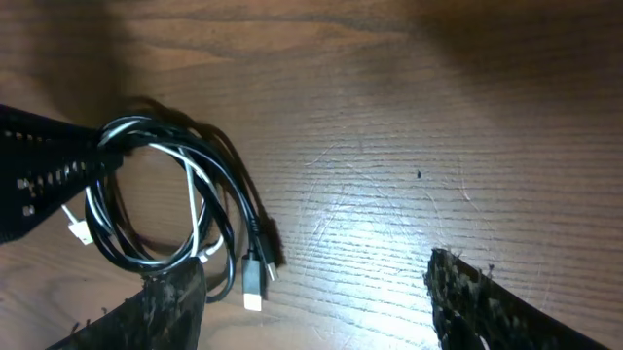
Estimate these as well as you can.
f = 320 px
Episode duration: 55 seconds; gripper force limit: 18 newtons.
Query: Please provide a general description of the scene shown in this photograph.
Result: Black and white cables are gathered in loose loops on a brown wooden surface, with several of their connectors visible. A black gripper part reaches in from the left and overlaps the loops, while further dark parts appear along the bottom edge. The remainder of the surface is mostly bare and shows scratches.
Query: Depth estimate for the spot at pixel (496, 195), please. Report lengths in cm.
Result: 15.8 cm
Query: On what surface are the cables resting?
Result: On a brown wooden surface
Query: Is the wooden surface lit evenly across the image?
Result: No, it has a bright glare and darker areas
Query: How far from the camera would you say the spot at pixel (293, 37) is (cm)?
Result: 17.6 cm
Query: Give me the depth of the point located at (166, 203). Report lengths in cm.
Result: 24.3 cm
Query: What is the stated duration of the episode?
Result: 55 seconds
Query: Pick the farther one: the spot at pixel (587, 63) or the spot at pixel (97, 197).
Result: the spot at pixel (97, 197)
